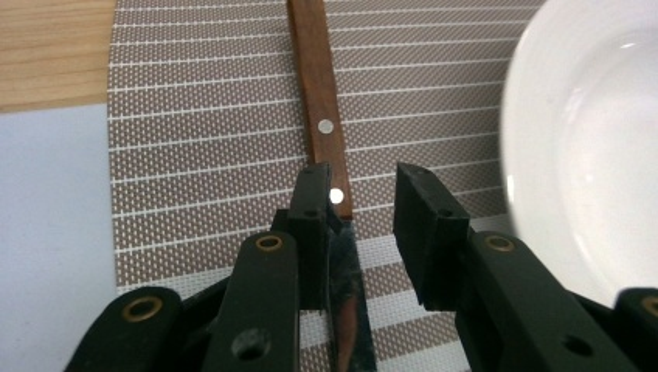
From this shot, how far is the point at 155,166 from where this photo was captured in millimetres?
129

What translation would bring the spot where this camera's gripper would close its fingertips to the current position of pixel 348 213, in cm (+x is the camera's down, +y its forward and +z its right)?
(0.7, 0.3, -0.3)

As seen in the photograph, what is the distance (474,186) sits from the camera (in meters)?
0.148

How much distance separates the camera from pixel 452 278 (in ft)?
0.248

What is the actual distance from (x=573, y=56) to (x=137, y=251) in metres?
0.187

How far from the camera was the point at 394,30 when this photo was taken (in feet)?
0.541

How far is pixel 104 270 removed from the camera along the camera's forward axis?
0.118 meters

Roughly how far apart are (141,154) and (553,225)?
0.508ft

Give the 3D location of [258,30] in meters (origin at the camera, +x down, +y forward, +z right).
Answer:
(-0.071, 0.153, -0.032)

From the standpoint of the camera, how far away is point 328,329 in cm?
11.0

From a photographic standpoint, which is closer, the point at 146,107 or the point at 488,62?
the point at 146,107

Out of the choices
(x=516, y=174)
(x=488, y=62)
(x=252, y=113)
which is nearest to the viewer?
(x=516, y=174)

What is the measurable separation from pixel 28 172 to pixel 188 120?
5.9 centimetres

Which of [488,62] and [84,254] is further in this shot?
[488,62]

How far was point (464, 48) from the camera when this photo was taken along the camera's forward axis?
168mm

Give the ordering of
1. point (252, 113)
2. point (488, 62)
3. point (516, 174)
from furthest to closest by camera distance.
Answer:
1. point (488, 62)
2. point (252, 113)
3. point (516, 174)

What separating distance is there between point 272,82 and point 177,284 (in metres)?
0.089

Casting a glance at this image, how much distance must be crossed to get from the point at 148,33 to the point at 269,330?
14.9cm

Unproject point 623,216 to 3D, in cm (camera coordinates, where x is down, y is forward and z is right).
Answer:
(1.3, 15.1, 13.2)

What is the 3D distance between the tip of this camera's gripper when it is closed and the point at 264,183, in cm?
4.2

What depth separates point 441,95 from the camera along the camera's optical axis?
0.517 feet

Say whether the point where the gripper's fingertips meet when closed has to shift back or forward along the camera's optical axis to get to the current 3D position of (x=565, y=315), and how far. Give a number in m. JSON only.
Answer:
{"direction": "back", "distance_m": 0.060}

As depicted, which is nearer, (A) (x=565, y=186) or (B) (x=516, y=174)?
(B) (x=516, y=174)

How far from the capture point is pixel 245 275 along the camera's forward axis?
0.194 feet

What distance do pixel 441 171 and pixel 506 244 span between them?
0.079 metres

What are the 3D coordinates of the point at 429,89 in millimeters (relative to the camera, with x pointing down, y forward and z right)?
(-46, 157, 47)

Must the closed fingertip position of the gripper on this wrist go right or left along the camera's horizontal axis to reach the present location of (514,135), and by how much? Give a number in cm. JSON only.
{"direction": "right", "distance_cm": 5.5}
